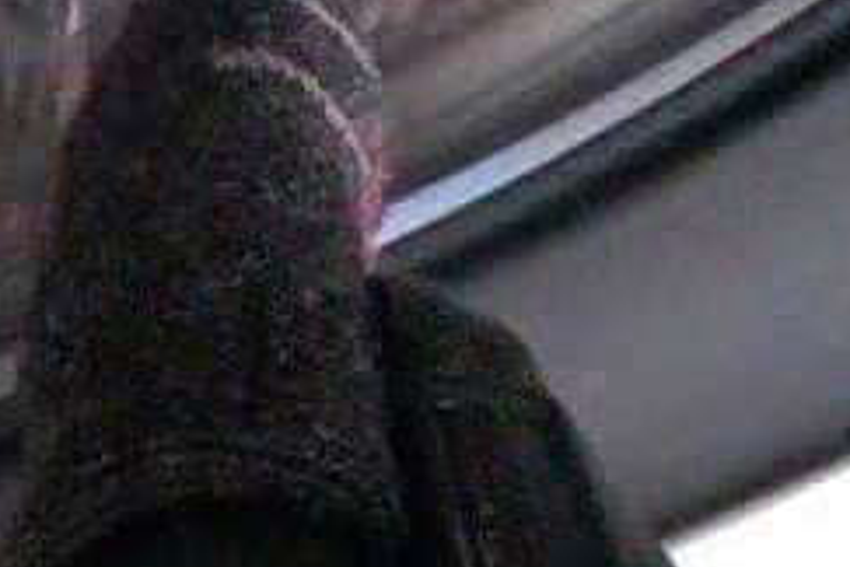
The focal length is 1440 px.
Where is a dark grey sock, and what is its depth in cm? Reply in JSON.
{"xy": [201, 344], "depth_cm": 7.1}
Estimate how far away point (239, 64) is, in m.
0.09
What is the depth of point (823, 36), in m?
0.22
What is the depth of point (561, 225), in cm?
22.8
